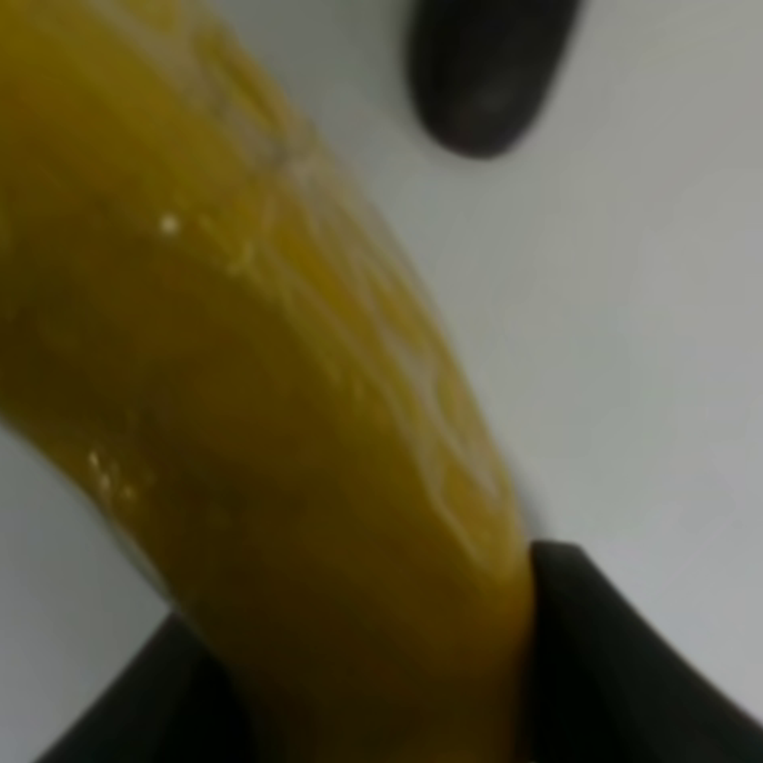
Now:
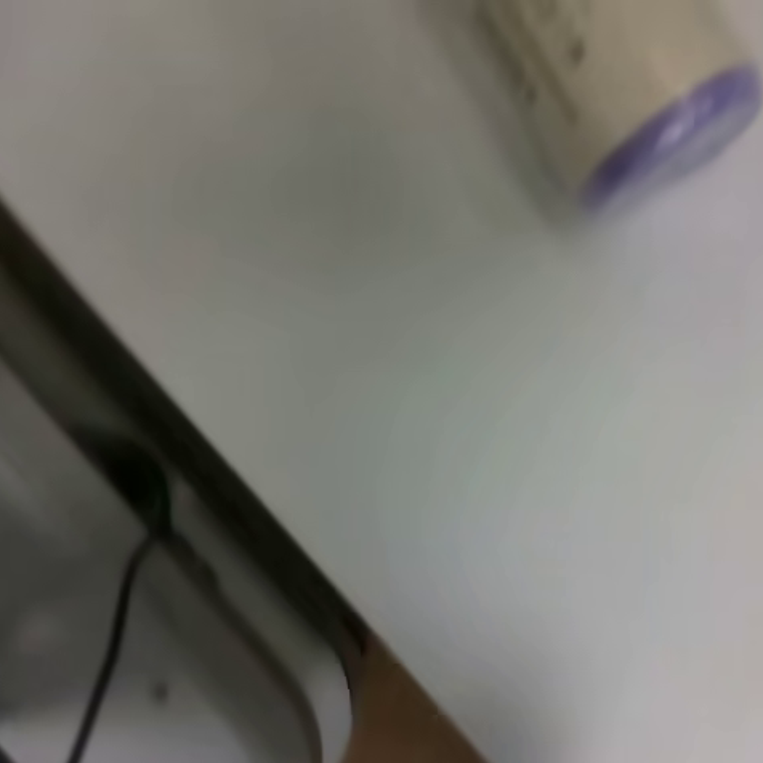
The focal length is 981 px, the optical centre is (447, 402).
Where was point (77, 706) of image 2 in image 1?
out of view
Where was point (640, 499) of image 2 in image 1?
out of view
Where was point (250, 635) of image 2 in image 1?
out of view
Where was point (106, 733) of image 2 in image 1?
out of view
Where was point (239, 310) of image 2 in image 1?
out of view
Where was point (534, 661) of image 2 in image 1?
out of view
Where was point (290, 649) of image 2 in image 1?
out of view
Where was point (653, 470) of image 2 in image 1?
out of view
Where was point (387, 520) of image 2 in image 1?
out of view
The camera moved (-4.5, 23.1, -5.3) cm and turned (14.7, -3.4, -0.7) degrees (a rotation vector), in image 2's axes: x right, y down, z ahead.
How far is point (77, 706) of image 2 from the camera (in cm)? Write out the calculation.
Same point in image 1: out of view, so can't triangulate
Depth by eye ≈ 48.1 cm
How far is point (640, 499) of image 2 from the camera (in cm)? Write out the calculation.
Same point in image 1: out of view, so can't triangulate
Depth by eye ≈ 32.8 cm
